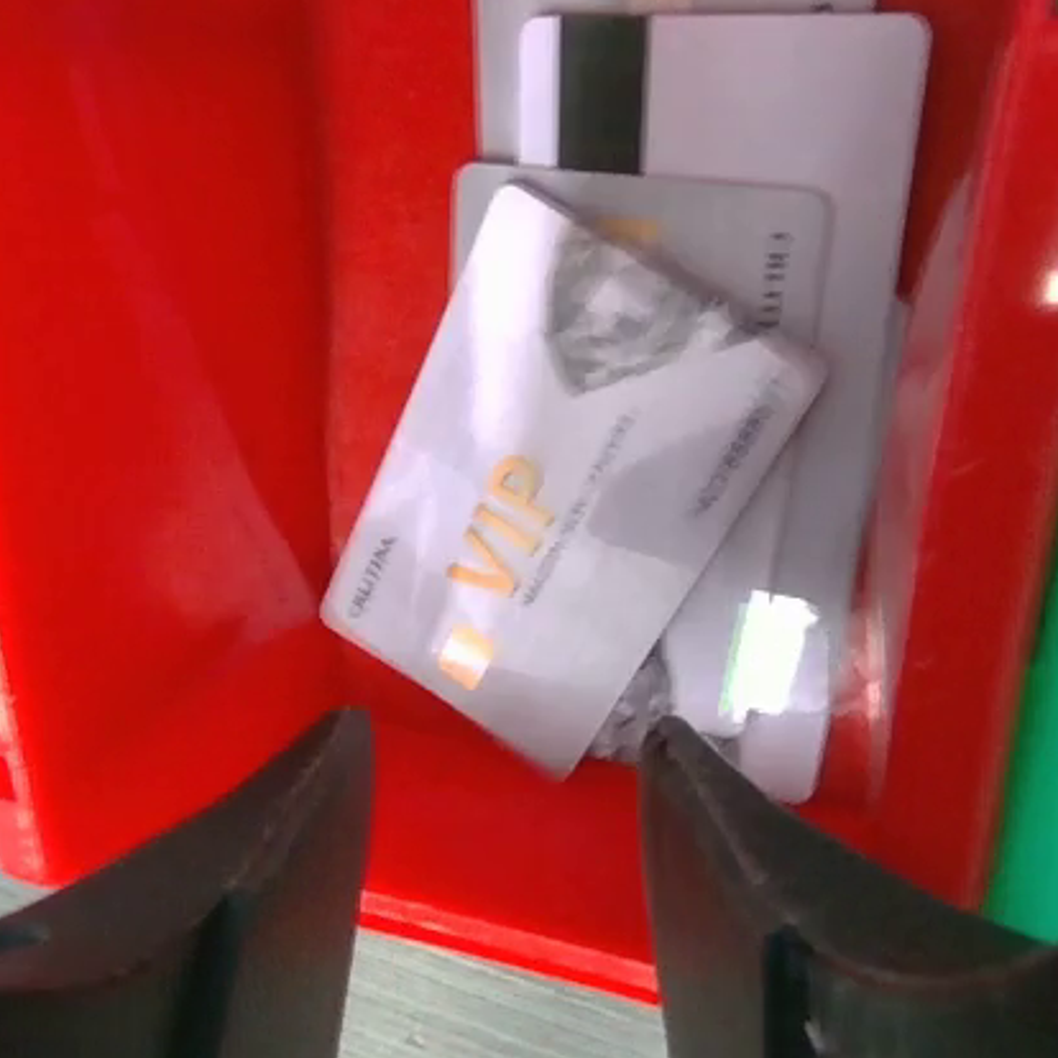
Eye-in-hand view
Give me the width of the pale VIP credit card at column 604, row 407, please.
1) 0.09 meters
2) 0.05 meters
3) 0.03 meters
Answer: 2
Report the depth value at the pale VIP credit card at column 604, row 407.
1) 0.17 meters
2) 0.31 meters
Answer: 1
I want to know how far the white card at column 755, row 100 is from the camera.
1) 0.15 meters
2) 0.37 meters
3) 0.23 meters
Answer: 1
